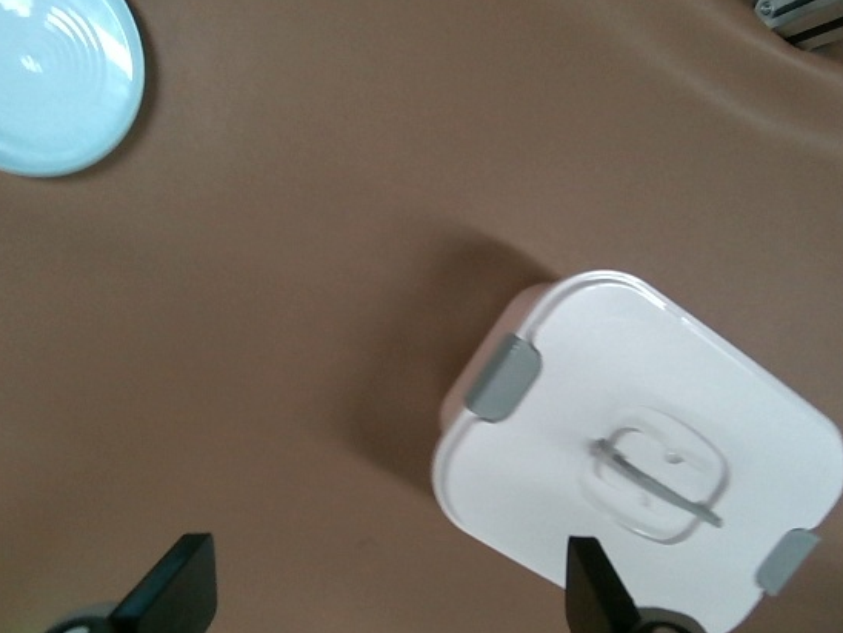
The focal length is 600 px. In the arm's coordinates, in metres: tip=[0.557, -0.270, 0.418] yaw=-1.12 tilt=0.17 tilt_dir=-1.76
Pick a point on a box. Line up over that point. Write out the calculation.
Box: at (648, 445)
Spot straight below the gripper: (356, 327)
Gap right in the picture ≈ 0.224 m
Gap up in the picture ≈ -0.079 m
Picture right, in the arm's axes = (cos(yaw), sin(yaw)) = (cos(-1.12), sin(-1.12)) = (0.436, -0.900)
Picture up, in the arm's axes = (-sin(yaw), cos(yaw)) = (0.900, 0.436)
Move = gap right × picture right + gap up × picture up = 0.224 × (0.436, -0.900) + (-0.079) × (0.900, 0.436) = (0.027, -0.236) m
Target = tip + move = (0.557, -0.270) + (0.027, -0.236) = (0.584, -0.506) m
Length of the move = √(0.027² + (-0.236)²) = 0.238 m
Lined up before moving (within 0.02 m)? 0.238 ≥ 0.02, so no
